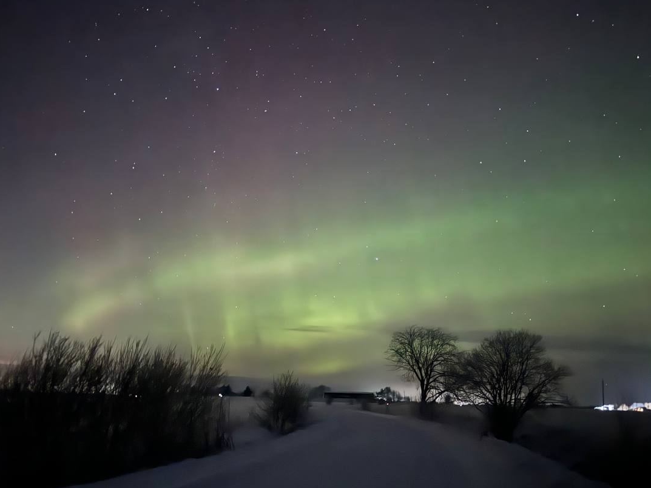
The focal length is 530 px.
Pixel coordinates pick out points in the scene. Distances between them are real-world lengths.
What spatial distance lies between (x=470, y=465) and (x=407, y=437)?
7.11 meters

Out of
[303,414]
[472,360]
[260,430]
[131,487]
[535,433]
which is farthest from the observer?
[472,360]

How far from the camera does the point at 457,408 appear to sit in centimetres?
4803

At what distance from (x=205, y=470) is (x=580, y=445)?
2163 cm

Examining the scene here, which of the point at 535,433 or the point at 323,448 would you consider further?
the point at 535,433

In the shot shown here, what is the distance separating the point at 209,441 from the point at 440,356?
58613 mm

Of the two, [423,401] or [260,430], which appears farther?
[423,401]

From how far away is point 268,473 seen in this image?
11.3 metres

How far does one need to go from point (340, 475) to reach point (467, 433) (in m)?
20.3

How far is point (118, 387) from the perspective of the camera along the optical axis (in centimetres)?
1305

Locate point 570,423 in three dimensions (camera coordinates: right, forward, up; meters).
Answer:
(15.86, 33.96, -11.66)

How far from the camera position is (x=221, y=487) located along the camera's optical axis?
9900 millimetres

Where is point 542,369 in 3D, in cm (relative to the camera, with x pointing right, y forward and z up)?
(1787, 4331, -1042)

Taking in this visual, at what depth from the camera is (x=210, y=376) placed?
1710 centimetres

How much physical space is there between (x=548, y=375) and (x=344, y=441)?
100 ft

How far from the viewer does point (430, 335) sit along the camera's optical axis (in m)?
73.8

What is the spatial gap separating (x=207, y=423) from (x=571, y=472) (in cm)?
1066

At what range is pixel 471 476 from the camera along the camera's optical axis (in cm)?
1187

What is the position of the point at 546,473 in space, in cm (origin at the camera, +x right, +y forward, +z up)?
(553, 1317, -577)

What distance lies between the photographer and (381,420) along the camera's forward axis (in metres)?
32.8

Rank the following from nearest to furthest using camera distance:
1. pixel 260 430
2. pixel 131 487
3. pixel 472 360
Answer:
pixel 131 487 < pixel 260 430 < pixel 472 360

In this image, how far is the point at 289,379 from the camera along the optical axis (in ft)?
89.9

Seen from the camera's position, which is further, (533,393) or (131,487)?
(533,393)
